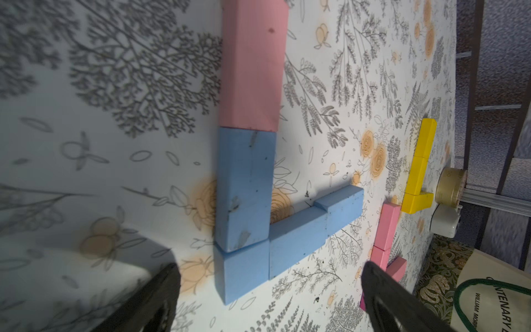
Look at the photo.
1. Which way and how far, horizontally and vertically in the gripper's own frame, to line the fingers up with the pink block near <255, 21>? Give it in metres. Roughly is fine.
0.01 m left; 0.10 m up
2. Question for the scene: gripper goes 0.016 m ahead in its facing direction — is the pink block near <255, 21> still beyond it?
Yes
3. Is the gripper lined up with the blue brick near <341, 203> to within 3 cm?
No
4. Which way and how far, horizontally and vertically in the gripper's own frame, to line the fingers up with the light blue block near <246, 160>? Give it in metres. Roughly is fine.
0.01 m left; 0.05 m up
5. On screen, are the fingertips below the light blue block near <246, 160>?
Yes
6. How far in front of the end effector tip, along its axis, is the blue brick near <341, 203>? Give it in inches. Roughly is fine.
3 in
